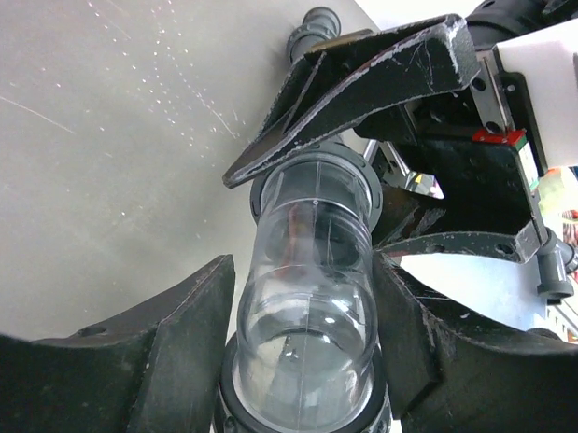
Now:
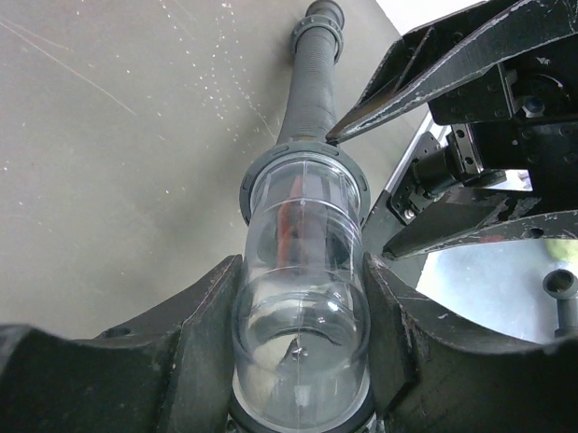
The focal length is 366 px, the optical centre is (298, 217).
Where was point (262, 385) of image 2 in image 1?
moved
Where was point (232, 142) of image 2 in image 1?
[187, 147]
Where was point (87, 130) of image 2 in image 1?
[20, 159]
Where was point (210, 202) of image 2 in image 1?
[172, 216]
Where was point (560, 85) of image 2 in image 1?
moved
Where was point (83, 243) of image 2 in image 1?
[35, 285]
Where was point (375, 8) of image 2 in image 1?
out of view
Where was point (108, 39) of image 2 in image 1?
[29, 50]
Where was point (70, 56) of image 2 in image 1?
out of view
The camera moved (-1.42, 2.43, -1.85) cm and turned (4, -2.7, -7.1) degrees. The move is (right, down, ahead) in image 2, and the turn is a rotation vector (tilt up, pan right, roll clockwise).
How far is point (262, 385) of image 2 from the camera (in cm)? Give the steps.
Same point in image 1: it moved, so can't triangulate
Depth ~ 10.7 cm
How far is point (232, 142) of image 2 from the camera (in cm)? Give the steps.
Same point in image 1: (187, 147)
Lens distortion: small
With the camera's turn undone = (187, 147) rotated by (-4, 2.7, 7.1) degrees = (214, 162)
Disparity in y = 162 - 142 = 20 px
Pixels from centre = 162 - 217 = -55 px
Depth = (focal length * move down - pixels from centre * move ahead) / disparity = (366 * 2.43 - (-55) * (-1.85)) / 20 = (889.38 - 101.75) / 20 = 787.63 / 20 = 39.4 cm
